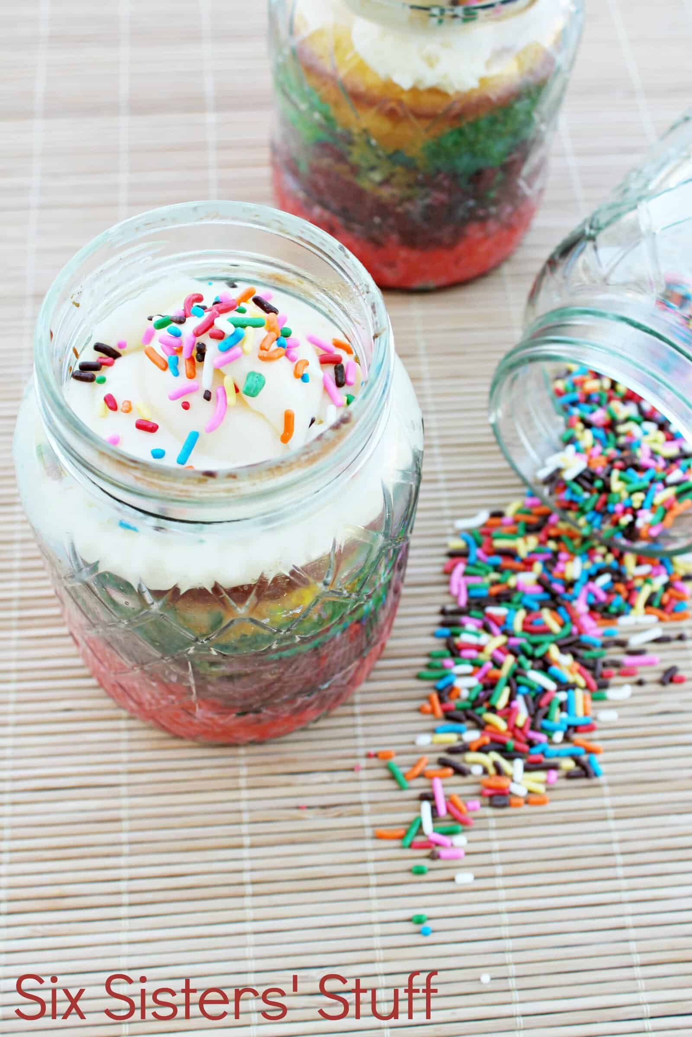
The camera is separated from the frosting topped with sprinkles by 12.4 in.
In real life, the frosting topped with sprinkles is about 2.3 in long.
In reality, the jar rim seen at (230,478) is 2.6 in wide.
